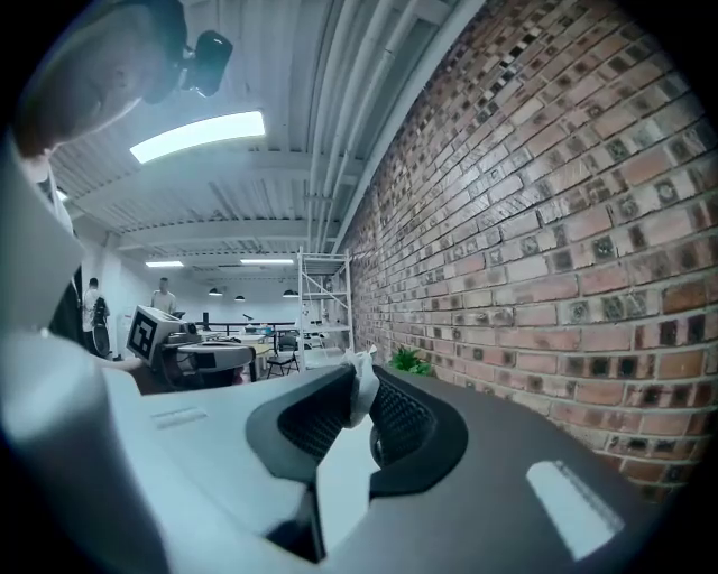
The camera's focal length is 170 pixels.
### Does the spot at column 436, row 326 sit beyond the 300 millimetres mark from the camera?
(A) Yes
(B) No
A

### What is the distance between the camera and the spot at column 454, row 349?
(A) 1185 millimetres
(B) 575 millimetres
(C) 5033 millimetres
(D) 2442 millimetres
B

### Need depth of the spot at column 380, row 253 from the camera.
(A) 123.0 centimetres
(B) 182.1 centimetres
A

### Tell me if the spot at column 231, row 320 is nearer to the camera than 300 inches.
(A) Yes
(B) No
A

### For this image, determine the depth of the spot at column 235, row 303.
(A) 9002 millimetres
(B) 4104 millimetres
B

